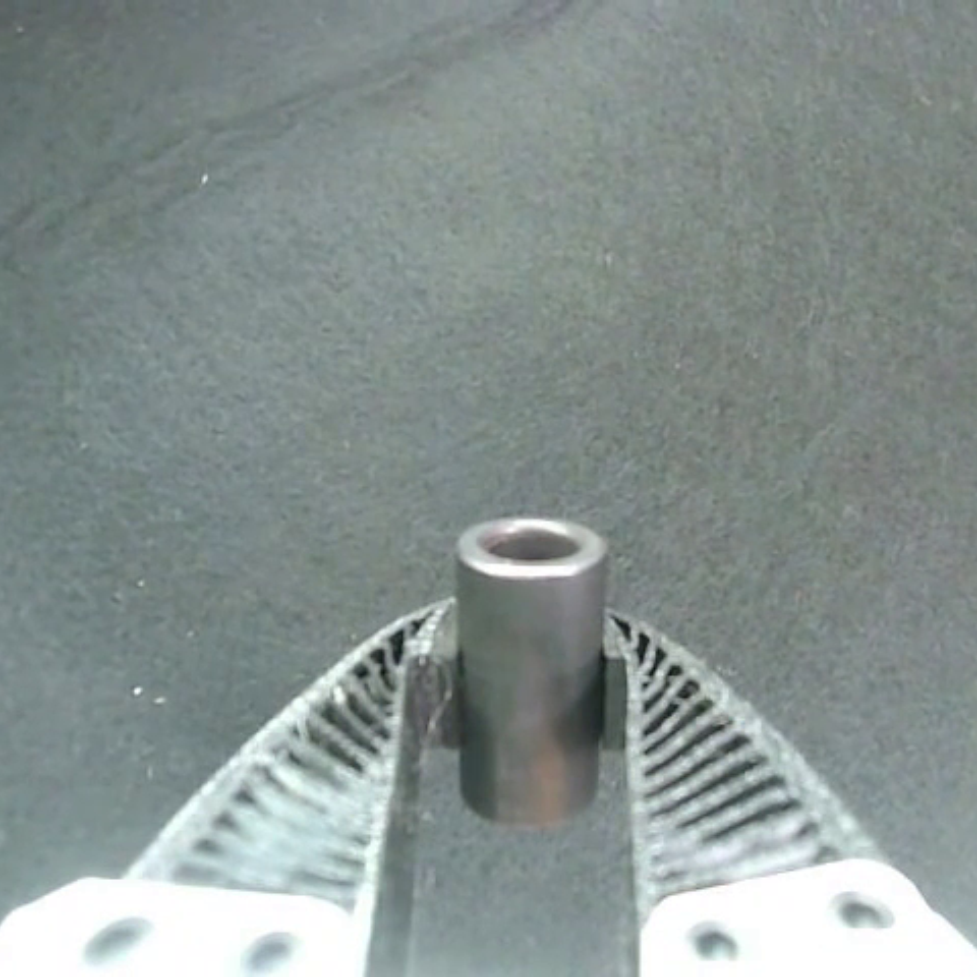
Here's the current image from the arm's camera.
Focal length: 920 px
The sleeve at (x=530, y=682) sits 0.117 m from the camera.
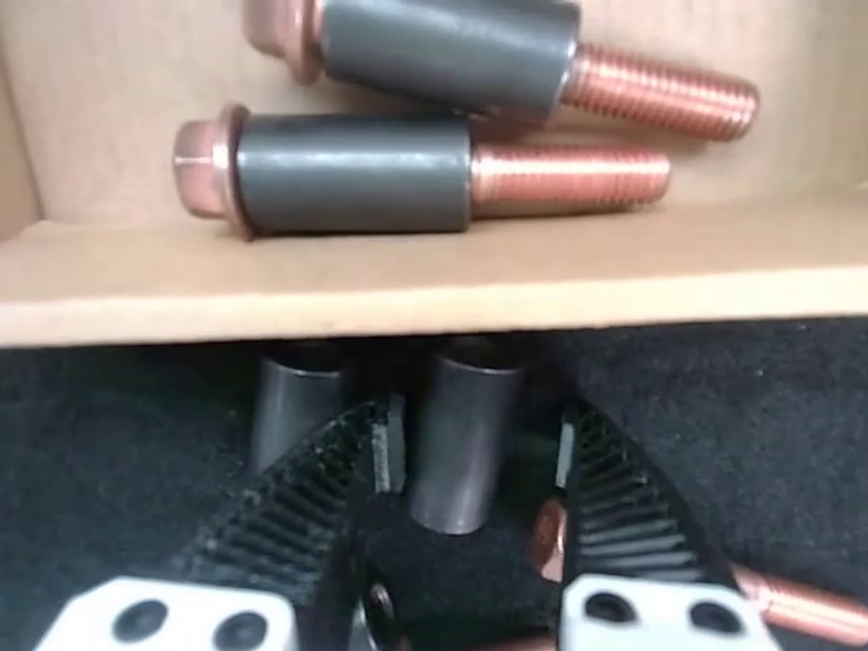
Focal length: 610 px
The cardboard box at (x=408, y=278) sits 0.082 m from the camera.
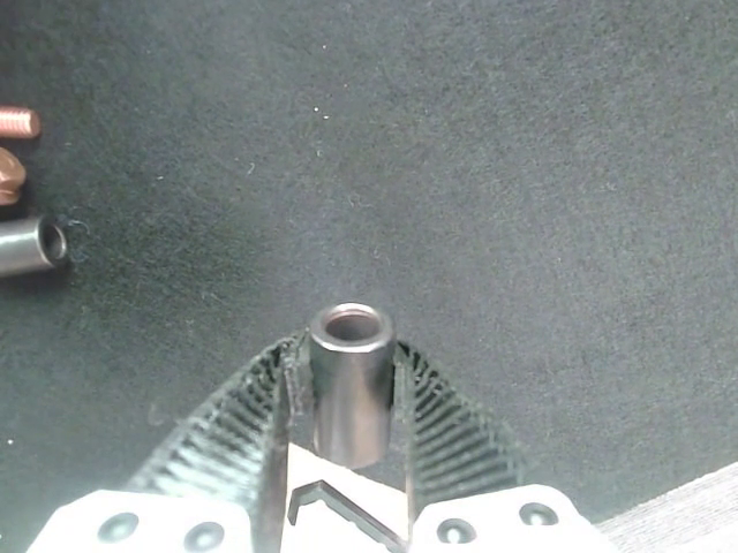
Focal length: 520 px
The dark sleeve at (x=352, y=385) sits 0.118 m from the camera.
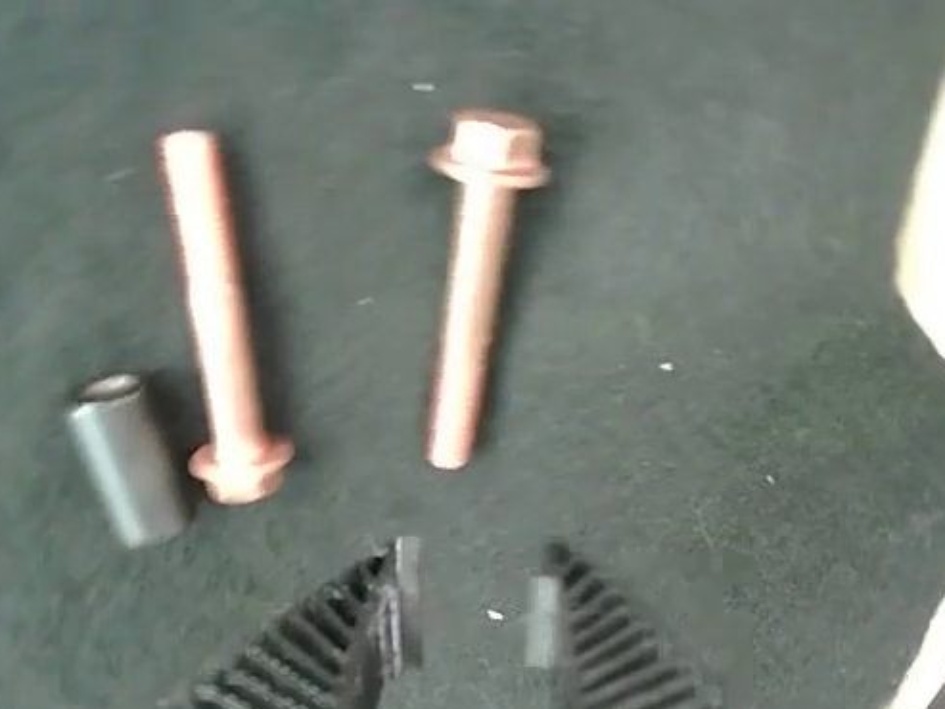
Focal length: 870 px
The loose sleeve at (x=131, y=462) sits 0.187 m from the camera.
